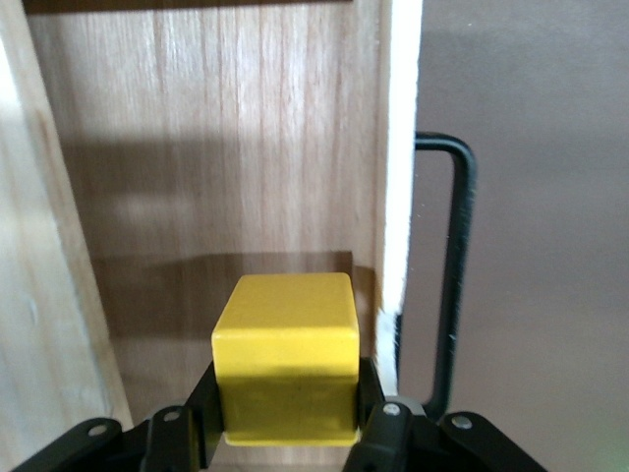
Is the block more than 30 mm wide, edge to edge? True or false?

true

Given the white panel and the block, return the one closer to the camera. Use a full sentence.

Comparing how far the white panel and the block are from the camera, the nearer is the block.

